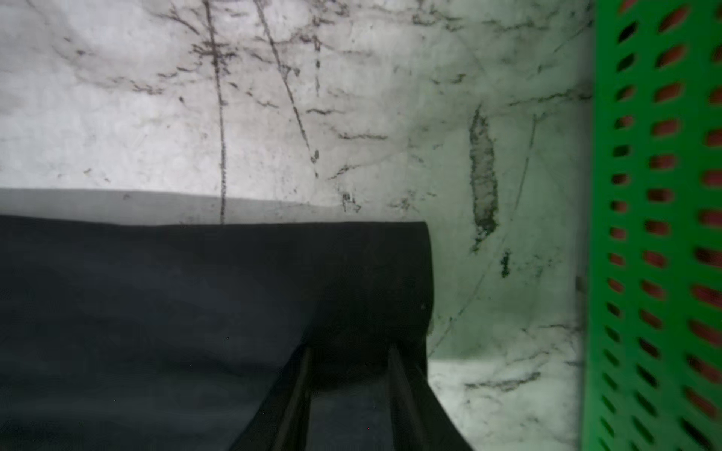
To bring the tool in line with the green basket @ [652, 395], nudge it right.
